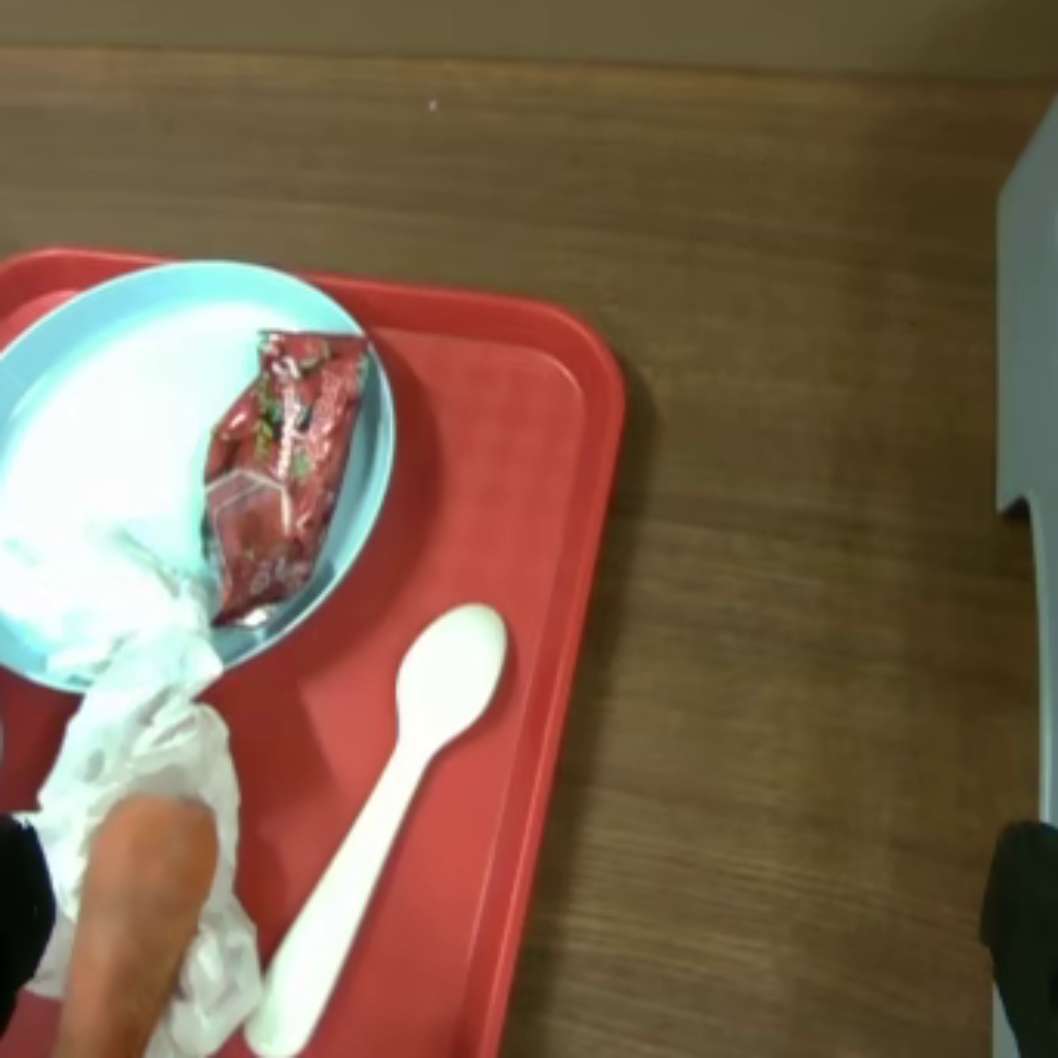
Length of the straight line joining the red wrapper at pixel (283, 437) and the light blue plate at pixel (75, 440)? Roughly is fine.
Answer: 97 mm
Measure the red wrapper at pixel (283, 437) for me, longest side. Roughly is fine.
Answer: 113 mm
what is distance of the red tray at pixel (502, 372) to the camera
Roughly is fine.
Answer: 402 mm
